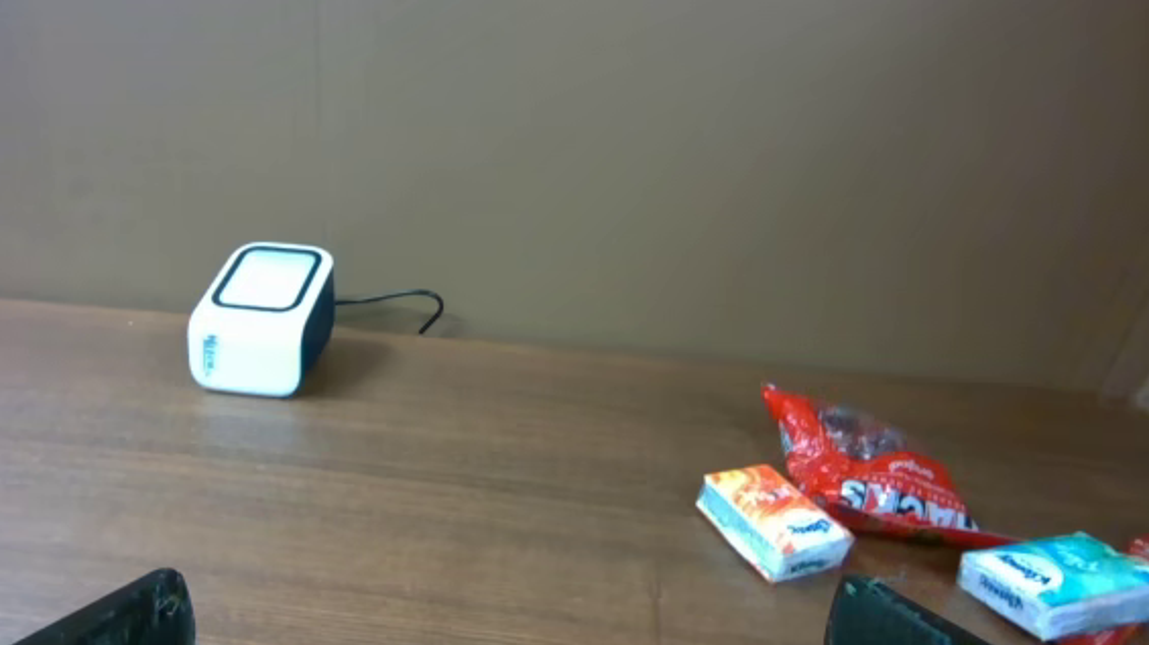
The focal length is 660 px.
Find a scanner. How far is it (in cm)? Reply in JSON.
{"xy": [263, 318], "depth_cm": 49.4}
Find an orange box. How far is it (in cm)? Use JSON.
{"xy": [775, 519], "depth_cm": 36.5}
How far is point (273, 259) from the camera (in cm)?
54.7
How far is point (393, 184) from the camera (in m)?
0.585
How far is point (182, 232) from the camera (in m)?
0.620
